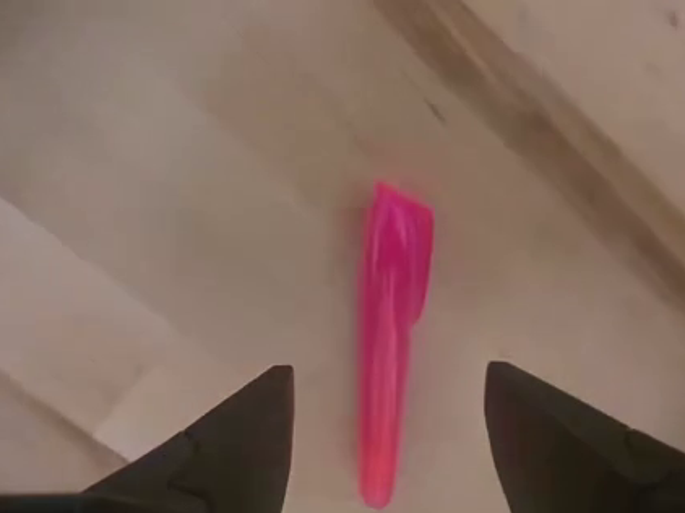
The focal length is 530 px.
How far does the arm still need to advance before the fingertips are even with the pink marker? Answer in centimeters.
~1.7 cm

From the wrist camera's point of view, how high or low is the pink marker relative to the gripper's aim? Answer in centimeters.
up 0.4 cm

